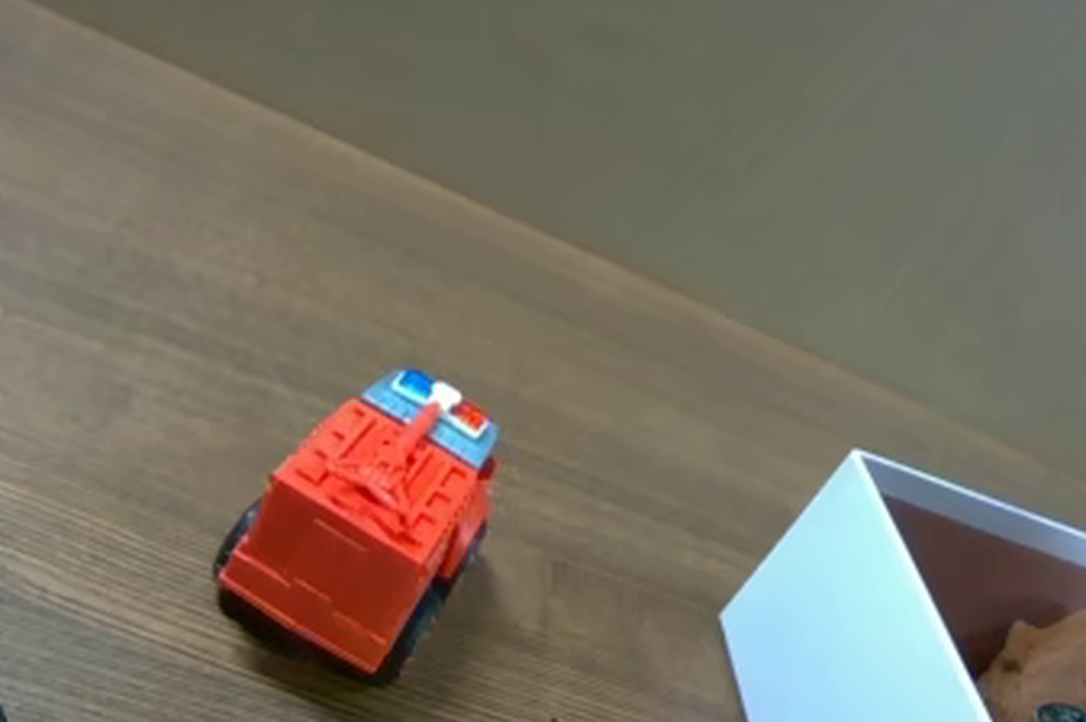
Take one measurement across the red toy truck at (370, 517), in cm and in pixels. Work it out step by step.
True size ≈ 8.5 cm
Edge pixels: (293, 634), (456, 390)
Size in pixels = √((456 - 293)² + (634 - 390)²) = 293 px
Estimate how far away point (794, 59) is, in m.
0.565
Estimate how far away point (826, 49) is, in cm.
56.1
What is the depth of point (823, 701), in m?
0.326
